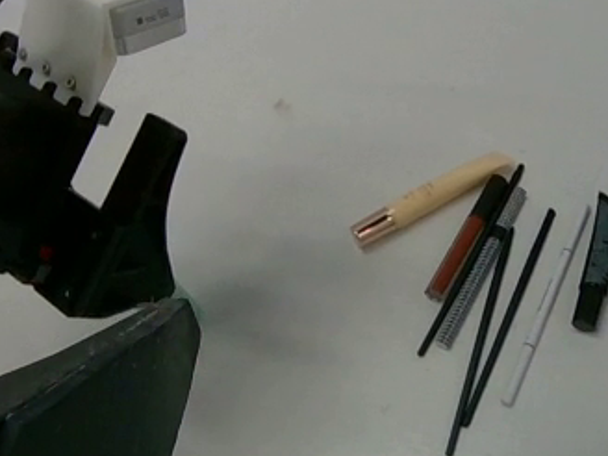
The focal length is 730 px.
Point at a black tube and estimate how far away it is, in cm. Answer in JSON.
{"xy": [601, 264], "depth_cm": 46.3}
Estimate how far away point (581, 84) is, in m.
0.57
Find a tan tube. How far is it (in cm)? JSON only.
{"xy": [429, 201], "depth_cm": 51.3}
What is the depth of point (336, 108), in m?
0.59
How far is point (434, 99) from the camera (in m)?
0.58
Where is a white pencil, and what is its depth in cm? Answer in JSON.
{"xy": [544, 310], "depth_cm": 46.4}
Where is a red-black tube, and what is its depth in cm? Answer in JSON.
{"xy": [466, 241], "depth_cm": 49.4}
